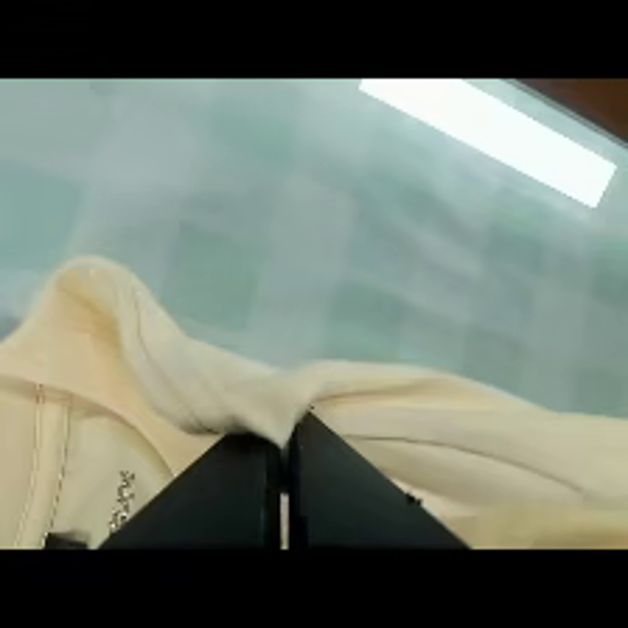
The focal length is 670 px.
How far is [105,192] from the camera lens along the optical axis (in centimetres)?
26.1

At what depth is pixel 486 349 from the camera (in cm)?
33.6

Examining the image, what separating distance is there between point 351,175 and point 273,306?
0.072m

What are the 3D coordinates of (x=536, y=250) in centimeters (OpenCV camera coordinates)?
(12.7, -3.8, 35.1)

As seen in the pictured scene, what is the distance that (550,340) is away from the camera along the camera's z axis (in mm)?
354

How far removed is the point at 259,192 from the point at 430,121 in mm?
98

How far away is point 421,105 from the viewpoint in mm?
323

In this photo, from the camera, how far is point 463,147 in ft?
1.092

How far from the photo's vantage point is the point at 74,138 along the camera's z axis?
256mm

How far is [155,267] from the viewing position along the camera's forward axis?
0.877ft

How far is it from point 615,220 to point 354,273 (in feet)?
0.562

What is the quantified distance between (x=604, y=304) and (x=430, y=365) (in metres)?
0.122

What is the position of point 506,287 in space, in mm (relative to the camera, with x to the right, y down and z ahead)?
(108, -19, 342)

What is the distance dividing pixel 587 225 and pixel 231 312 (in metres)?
0.211

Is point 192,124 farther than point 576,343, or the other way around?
point 576,343

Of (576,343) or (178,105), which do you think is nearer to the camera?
(178,105)

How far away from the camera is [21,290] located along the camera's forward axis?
245mm

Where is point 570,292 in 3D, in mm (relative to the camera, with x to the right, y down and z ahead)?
(149, -17, 361)

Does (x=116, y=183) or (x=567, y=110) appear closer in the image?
(x=116, y=183)

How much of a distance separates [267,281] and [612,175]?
218 millimetres

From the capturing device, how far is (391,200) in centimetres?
31.5
